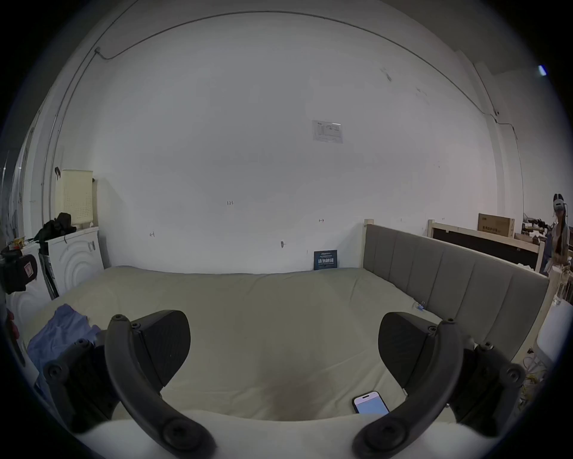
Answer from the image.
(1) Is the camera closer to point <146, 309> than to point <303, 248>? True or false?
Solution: True
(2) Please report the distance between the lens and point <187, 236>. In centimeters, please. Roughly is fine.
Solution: Approximately 103 cm
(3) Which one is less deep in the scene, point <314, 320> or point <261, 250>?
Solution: Point <314, 320>
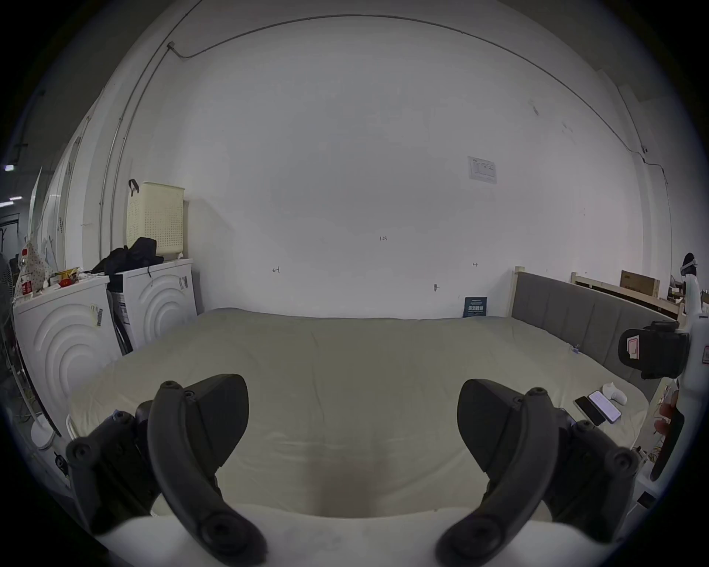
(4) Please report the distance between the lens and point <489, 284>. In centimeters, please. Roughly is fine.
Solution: Approximately 122 cm
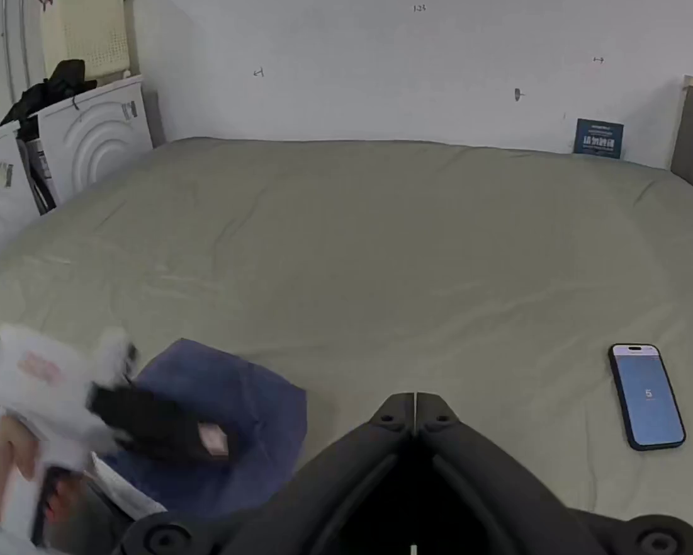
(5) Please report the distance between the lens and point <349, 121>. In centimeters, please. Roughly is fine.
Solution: Approximately 123 cm
